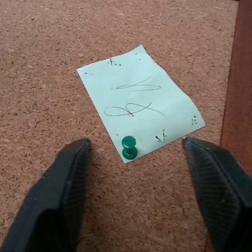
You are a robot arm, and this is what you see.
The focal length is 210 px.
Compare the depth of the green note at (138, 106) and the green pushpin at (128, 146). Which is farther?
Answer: the green note
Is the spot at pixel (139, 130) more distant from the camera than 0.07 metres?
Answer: yes
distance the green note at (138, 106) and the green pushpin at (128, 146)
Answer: approximately 0.034 metres
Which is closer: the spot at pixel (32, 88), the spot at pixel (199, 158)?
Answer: the spot at pixel (199, 158)
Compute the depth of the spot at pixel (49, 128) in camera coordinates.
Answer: approximately 0.112 metres
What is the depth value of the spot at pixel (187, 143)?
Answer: approximately 0.103 metres
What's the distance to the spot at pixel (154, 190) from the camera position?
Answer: approximately 0.096 metres
